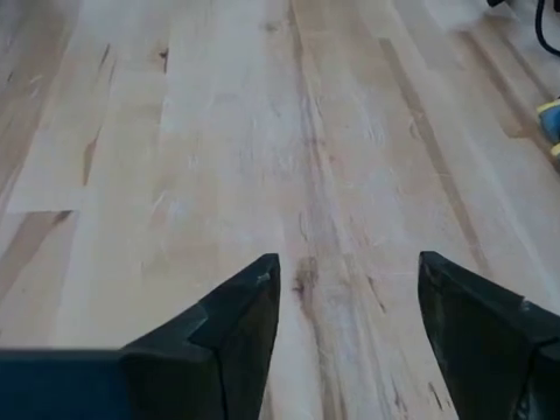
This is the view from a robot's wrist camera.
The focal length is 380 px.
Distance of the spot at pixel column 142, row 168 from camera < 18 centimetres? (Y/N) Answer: N
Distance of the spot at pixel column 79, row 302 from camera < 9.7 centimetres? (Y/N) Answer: N
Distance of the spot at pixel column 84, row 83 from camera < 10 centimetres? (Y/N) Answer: N
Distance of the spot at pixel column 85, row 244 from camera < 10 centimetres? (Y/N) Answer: N
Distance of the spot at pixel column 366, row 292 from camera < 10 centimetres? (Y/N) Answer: N
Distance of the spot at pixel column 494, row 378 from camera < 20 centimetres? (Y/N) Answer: Y
